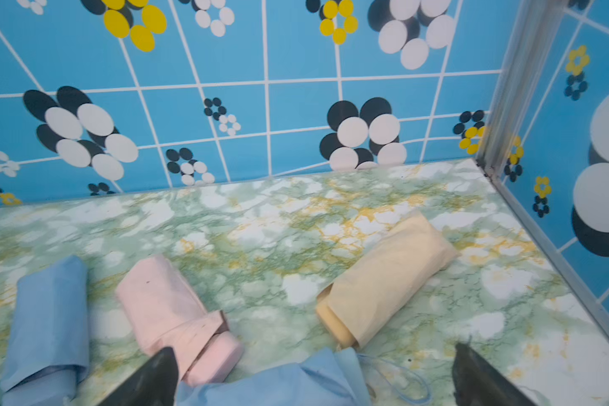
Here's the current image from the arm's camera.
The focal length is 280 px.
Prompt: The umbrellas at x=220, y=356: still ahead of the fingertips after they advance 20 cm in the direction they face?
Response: No.

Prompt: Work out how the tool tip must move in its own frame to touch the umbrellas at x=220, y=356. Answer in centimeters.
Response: Measured from the fingertips in the gripper frame, the umbrellas at x=220, y=356 lies 8.7 cm to the left, 16.6 cm down and 12.3 cm forward.

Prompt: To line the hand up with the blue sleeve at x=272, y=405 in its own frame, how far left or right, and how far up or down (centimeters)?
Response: To center the blue sleeve at x=272, y=405 on the tool axis, the gripper moves 3.0 cm to the left and 15.0 cm down.

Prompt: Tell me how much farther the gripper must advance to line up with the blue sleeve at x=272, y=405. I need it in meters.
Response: Counting only the direction the gripper points, the blue sleeve at x=272, y=405 is ahead of the jaw tips by 0.072 m.

